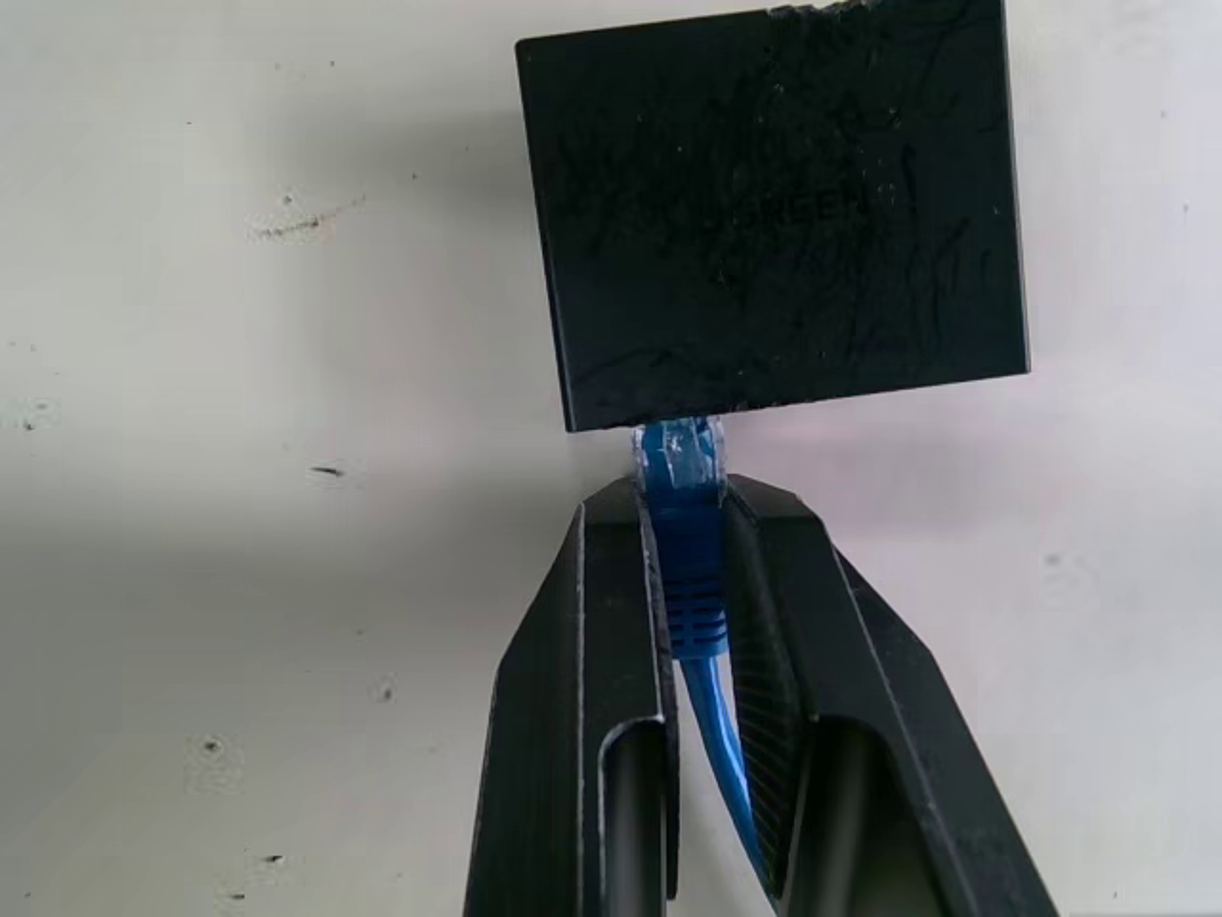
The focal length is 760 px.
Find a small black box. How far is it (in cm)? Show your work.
Location: (778, 211)
Edges: (542, 236), (1012, 176)
Span in the image = sqrt((1012 - 542)^2 + (236 - 176)^2) = 474 px
Real span: about 4.8 cm
Depth = focal length * real span / span in the image = 760 * 4.8 / 474 = 7.7 cm
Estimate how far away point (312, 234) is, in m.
0.102
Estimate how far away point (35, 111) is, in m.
0.097
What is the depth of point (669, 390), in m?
0.081
